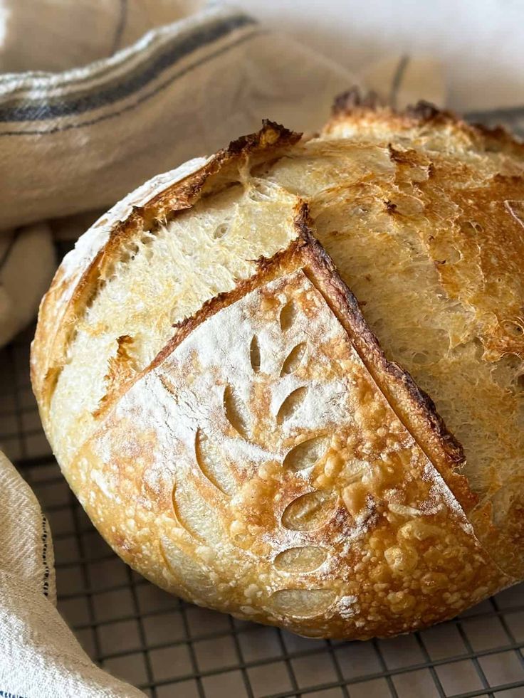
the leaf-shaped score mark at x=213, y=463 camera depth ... 526 millimetres
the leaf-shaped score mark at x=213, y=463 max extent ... 27 millimetres
